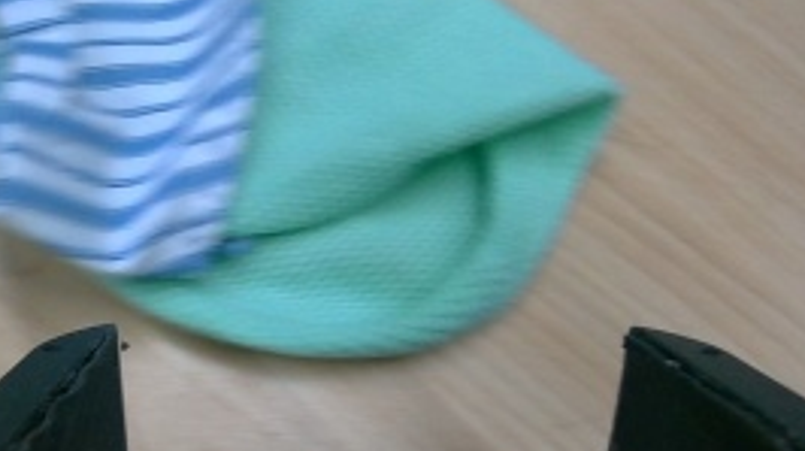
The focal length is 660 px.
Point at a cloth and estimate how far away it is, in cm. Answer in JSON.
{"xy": [434, 116], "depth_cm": 13.9}
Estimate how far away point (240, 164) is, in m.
0.133
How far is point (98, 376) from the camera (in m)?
0.085
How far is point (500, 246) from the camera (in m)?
0.143
